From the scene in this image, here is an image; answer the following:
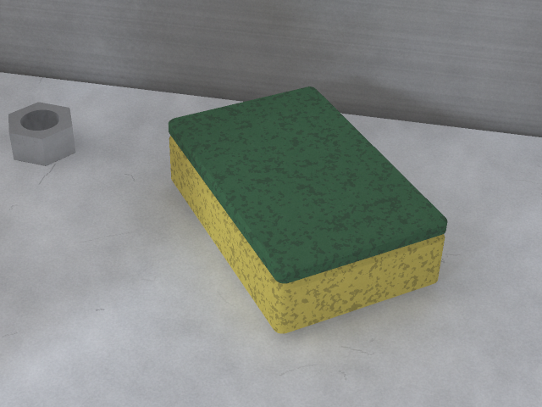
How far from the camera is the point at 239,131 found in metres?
0.370

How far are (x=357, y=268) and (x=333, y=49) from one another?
13.8 centimetres

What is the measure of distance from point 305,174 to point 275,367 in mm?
74

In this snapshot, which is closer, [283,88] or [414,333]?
[414,333]

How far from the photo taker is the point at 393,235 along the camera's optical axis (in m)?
0.321

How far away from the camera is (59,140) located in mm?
399

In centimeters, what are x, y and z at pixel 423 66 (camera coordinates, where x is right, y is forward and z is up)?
(6.7, 42.2, 6.0)

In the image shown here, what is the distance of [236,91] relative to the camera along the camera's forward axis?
1.471ft

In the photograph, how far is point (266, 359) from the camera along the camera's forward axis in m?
0.316

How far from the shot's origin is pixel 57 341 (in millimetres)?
320

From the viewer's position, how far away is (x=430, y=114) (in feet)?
1.429

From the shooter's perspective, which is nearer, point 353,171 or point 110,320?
point 110,320

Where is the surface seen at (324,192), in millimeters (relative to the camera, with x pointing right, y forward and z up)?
(19, 340, 4)

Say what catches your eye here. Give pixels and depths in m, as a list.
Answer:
- nut (41, 133): 0.395 m

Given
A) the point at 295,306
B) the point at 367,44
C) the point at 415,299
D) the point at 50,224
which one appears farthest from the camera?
the point at 367,44

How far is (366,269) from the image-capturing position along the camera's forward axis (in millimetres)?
322

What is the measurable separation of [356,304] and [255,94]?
0.489ft

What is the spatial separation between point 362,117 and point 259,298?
0.446ft
